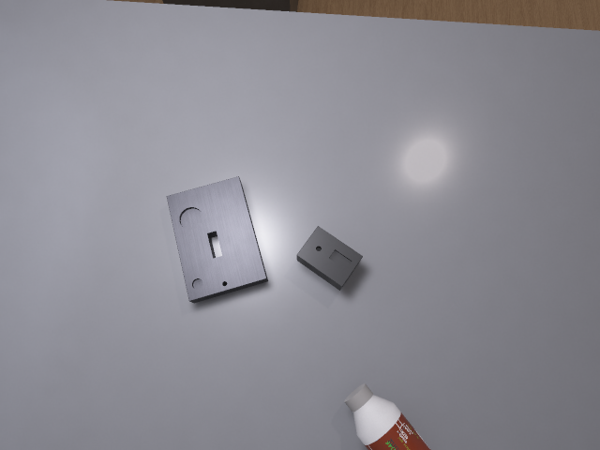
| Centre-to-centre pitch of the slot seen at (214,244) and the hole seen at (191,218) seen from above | 4.5 centimeters |
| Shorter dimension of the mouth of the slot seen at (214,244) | 1.1 centimeters |
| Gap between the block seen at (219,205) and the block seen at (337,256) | 4.1 centimeters |
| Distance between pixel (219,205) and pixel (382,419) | 30.2 centimeters |
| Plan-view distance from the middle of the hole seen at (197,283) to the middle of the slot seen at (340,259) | 17.0 centimeters |
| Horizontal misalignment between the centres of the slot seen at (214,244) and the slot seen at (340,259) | 15.2 centimeters |
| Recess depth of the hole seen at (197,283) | 0.6 centimeters |
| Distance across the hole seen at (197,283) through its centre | 1.3 centimeters |
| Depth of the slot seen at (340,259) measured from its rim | 0.4 centimeters |
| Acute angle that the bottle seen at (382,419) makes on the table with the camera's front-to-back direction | 36 deg |
